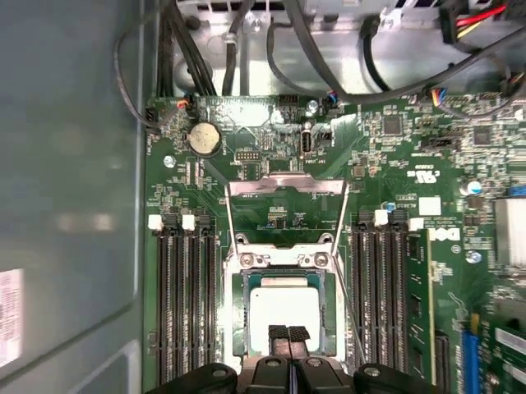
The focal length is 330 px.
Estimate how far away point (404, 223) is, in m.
0.198
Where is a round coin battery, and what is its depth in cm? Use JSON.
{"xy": [205, 139], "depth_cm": 20.9}
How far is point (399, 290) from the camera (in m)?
0.201
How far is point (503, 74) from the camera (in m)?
0.209
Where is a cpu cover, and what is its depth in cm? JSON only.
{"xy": [285, 180], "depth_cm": 15.5}
